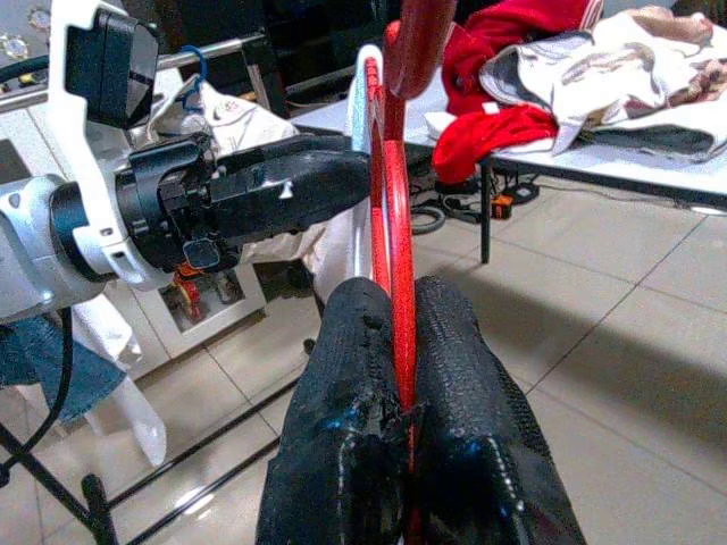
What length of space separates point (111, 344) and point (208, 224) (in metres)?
0.723

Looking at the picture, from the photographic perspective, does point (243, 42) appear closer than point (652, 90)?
No

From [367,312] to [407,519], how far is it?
0.030 metres

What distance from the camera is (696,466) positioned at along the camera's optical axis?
3.030 ft

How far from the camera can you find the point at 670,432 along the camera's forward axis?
3.236ft

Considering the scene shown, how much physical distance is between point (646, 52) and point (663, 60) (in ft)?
0.086

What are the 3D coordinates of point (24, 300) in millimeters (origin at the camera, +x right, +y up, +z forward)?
(-153, -15, 210)

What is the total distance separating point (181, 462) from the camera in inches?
45.41

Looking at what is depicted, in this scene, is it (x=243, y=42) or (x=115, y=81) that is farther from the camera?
(x=243, y=42)

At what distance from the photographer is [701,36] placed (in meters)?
0.627

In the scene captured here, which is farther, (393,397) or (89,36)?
(89,36)

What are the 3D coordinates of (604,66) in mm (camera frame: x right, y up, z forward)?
(334, 277, 639)

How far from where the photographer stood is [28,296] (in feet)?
0.685

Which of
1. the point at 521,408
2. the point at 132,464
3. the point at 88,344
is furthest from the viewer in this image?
the point at 132,464

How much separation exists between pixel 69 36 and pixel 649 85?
25.97 inches

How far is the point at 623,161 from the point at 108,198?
565 millimetres

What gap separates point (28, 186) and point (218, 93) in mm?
747

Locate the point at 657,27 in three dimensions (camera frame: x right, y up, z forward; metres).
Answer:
(0.417, 0.339, 0.657)

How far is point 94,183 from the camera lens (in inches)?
7.56

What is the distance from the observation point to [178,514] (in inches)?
40.47

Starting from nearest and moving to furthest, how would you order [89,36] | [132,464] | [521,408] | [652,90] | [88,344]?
[521,408] → [89,36] → [652,90] → [88,344] → [132,464]

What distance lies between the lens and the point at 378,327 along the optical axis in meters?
0.073

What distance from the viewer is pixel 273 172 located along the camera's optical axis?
0.190 metres
